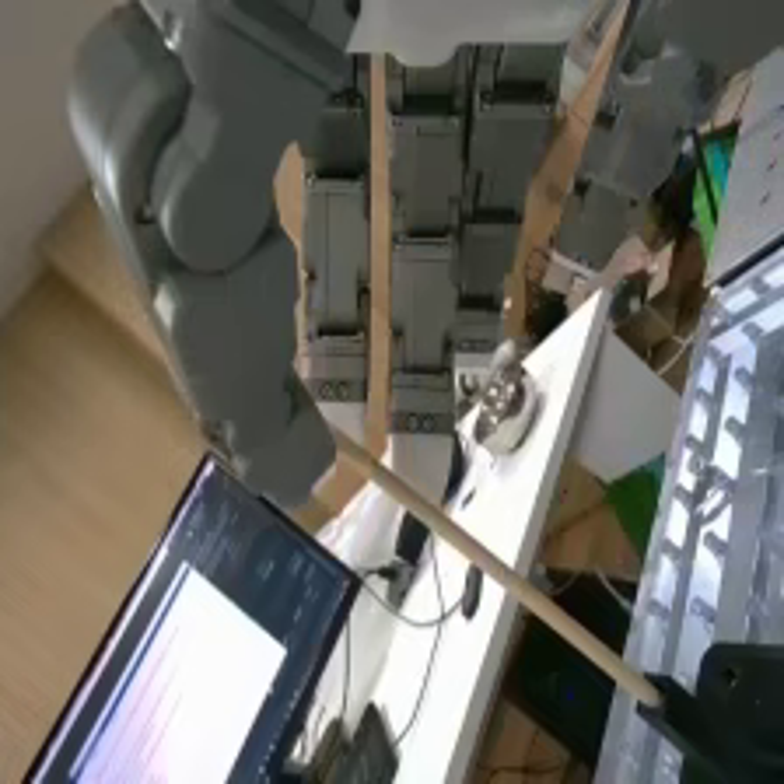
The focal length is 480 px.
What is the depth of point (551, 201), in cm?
303.4
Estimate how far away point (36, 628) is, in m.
2.176
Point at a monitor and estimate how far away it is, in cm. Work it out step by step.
Location: (211, 666)
Edges: (118, 618), (304, 723)
Size in pixels = sqrt((304 - 118)^2 + (723 - 618)^2) = 214 px
Physical size: about 33.1 cm
Depth = focal length * physical size / size in pixels = 480 * 33.1 / 214 = 74.2 cm
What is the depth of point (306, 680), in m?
0.773
